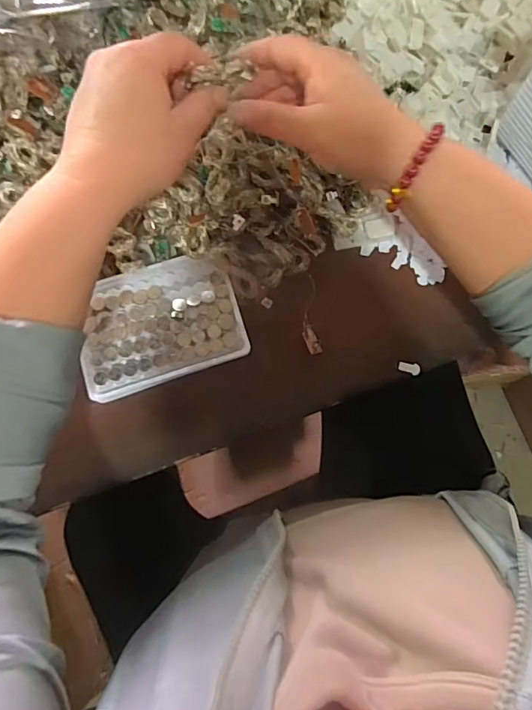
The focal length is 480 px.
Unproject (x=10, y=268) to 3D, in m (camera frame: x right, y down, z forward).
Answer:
(-0.127, -0.045, 0.255)

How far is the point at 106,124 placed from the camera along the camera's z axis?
259mm

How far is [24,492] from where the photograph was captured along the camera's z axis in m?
0.284

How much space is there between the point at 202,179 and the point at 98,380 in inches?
6.98

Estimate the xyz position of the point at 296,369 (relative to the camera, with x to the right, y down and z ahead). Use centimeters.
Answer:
(2.8, 1.1, 41.3)

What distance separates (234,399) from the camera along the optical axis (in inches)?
16.31

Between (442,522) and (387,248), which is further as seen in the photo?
(387,248)

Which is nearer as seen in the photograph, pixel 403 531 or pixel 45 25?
pixel 403 531

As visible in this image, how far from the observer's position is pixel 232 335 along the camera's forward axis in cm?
39.5

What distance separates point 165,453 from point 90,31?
368 millimetres

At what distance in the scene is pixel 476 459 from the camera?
21.40 inches

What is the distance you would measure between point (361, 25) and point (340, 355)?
29.7 centimetres

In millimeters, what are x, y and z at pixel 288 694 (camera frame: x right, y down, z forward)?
(11, 138, 211)

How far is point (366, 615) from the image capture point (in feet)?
0.808

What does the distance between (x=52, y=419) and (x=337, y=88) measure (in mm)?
249

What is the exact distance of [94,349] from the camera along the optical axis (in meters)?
0.402

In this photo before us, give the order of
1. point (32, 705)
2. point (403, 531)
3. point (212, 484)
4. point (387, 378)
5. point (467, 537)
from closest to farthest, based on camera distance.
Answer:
point (32, 705) < point (467, 537) < point (403, 531) < point (387, 378) < point (212, 484)

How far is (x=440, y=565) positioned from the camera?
0.261 metres

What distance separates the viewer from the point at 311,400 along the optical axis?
16.19 inches

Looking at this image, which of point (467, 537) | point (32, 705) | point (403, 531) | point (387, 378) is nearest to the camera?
point (32, 705)

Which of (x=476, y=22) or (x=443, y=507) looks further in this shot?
(x=476, y=22)

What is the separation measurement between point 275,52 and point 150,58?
3.26 inches

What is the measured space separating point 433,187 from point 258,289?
0.581 feet
